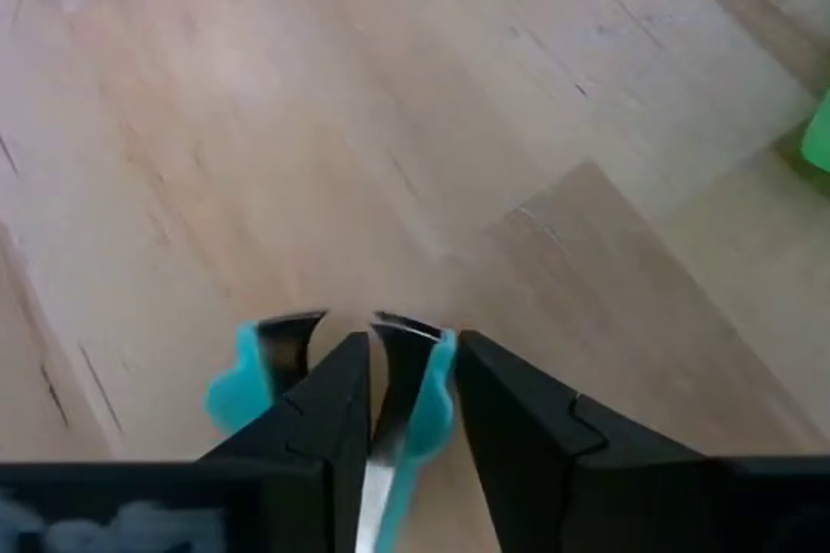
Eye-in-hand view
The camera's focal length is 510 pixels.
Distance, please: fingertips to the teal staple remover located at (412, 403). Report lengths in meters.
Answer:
0.011 m
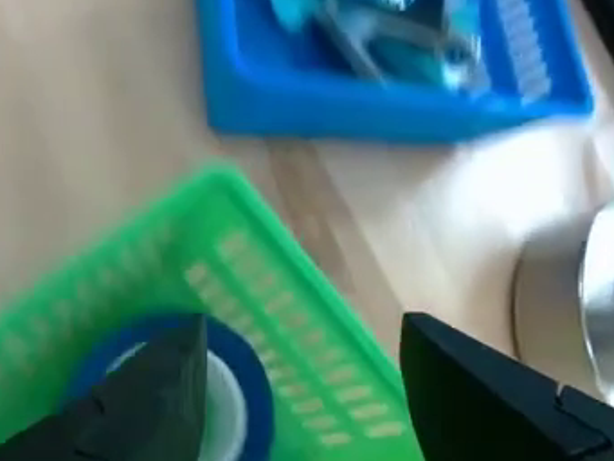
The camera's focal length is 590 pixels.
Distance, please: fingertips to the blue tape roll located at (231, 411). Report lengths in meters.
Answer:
0.068 m
